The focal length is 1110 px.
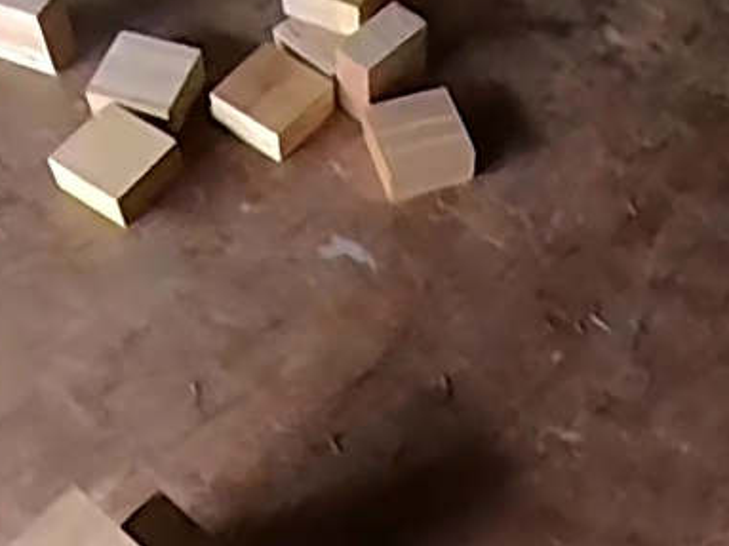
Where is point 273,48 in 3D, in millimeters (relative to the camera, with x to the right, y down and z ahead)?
(-63, -156, 772)

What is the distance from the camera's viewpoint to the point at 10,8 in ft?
2.46

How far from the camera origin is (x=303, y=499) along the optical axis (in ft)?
2.06

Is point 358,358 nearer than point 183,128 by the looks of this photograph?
Yes

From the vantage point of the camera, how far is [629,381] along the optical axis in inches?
26.18

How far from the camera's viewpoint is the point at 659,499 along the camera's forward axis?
0.62m

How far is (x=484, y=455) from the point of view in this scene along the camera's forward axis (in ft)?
2.11

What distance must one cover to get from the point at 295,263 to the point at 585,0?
12.30 inches

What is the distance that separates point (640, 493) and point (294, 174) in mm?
308

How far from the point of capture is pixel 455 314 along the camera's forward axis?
697 mm

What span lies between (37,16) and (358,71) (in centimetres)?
22.0

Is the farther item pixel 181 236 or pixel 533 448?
pixel 181 236

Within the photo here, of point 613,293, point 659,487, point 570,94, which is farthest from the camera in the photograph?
point 570,94

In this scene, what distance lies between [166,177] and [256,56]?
0.11 m

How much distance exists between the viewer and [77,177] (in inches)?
28.66

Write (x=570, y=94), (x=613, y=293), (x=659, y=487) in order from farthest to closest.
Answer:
(x=570, y=94) > (x=613, y=293) > (x=659, y=487)

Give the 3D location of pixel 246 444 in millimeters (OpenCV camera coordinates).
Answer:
(-69, 100, 649)

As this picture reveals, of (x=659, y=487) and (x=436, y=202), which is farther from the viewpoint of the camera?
(x=436, y=202)

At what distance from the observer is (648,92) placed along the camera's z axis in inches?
30.72

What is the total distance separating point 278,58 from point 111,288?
19.7cm

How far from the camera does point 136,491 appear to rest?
635 millimetres

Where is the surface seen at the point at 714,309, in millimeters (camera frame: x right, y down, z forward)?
(220, 23, 689)

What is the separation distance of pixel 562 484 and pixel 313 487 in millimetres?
143
